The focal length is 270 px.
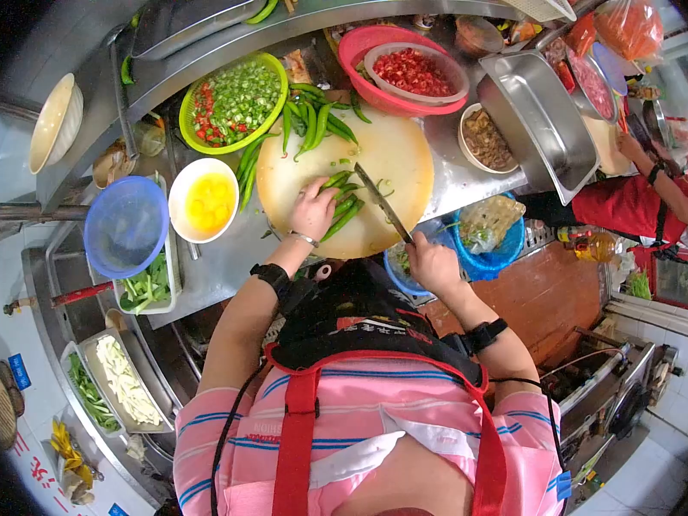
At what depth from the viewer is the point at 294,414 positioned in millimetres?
192

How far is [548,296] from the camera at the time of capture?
1390mm

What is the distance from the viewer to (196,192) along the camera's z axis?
19.85 inches

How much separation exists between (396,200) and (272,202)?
25.1 cm

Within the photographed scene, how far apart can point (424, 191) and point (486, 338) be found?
12.36 inches

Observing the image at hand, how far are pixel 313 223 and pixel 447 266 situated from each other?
9.18 inches

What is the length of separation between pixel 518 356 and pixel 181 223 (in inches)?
26.72

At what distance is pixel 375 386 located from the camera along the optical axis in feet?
0.733

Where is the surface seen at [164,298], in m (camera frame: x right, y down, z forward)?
(-0.413, 0.089, 0.498)

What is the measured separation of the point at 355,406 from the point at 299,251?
0.278 metres

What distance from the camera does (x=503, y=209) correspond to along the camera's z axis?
98.1 cm

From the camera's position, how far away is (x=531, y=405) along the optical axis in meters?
0.229

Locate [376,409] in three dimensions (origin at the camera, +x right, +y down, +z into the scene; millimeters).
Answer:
(27, 134, 204)

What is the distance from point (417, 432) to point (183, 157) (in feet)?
2.265

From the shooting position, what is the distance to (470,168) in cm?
54.3

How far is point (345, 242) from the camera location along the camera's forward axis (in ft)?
1.735

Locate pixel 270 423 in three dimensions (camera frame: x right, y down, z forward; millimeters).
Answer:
(-65, 138, 185)

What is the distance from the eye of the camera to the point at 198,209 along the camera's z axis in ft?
1.675
